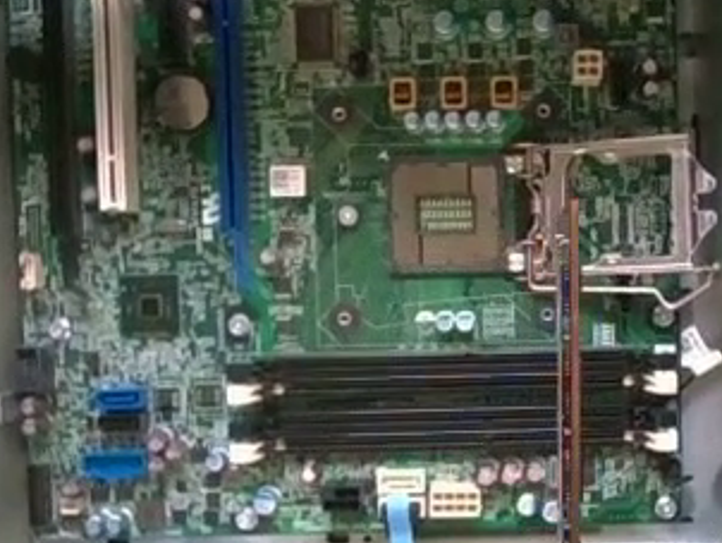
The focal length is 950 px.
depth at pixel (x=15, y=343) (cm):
37
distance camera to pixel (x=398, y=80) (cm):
34
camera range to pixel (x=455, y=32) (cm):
35
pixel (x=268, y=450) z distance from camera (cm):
35
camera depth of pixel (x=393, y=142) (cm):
35
